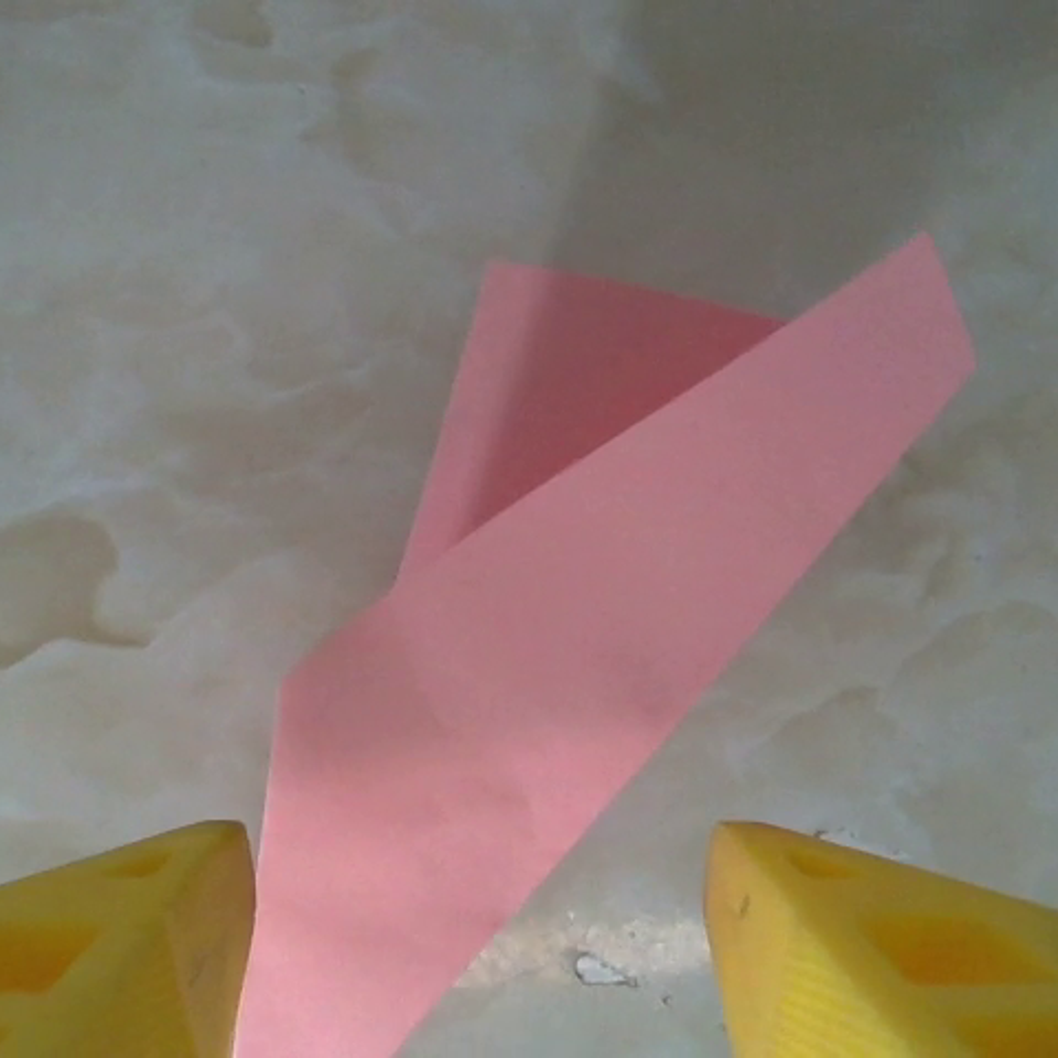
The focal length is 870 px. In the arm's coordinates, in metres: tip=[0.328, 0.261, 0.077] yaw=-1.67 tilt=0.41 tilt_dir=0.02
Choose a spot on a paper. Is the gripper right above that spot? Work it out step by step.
Paper: pixel (640, 560)
Going straight down, the gripper lands at: (491, 763)
Error right in the image ≈ 0.020 m
Error up in the image ≈ 0.031 m
Image right, in the arm's axes = (cos(yaw), sin(yaw)) = (cos(-1.67), sin(-1.67)) = (-0.099, -0.995)
Image up, in the arm's axes = (-sin(yaw), cos(yaw)) = (0.995, -0.099)
Move = error right · image right + error up · image up = 0.020 · (-0.099, -0.995) + 0.031 · (0.995, -0.099) = (0.029, -0.023) m
Goal = tip + move = (0.328, 0.261) + (0.029, -0.023) = (0.357, 0.238) m
Length of the move = √(0.029² + (-0.023)²) = 0.037 m
Lined up (within 0.02 m)? 0.037 ≥ 0.02, so no
